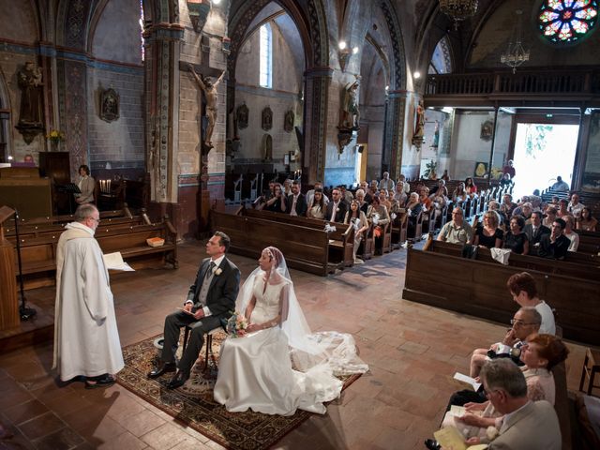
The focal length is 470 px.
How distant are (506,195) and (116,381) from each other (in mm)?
10115

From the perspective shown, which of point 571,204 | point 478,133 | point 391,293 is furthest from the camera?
point 478,133

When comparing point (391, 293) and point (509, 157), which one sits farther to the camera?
point (509, 157)

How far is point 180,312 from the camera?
16.3 ft

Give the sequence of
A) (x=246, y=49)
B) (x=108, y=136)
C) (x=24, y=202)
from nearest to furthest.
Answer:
1. (x=24, y=202)
2. (x=108, y=136)
3. (x=246, y=49)

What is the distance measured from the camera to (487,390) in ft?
9.22

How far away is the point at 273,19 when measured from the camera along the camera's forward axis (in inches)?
829

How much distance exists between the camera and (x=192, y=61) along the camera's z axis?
10438 millimetres

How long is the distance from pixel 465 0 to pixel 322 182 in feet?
22.8

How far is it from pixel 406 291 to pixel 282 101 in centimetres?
1742

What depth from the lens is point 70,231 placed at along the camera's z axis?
4.36 meters

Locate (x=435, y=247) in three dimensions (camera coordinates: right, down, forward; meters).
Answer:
(2.33, 0.39, 8.07)

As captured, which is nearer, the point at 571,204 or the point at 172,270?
the point at 172,270

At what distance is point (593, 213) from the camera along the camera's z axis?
1339cm

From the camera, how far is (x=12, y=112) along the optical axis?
44.4ft

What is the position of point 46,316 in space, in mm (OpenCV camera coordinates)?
(-3152, 1136, 5836)

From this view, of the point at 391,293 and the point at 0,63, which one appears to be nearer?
the point at 391,293

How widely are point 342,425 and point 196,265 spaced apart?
5527 mm

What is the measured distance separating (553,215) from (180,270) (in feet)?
23.4

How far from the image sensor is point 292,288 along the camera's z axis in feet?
15.9

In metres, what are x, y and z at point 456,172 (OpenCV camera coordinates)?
(8.61, -2.92, 25.89)

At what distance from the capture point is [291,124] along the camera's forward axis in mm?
24047

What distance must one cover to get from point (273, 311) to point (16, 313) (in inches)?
119
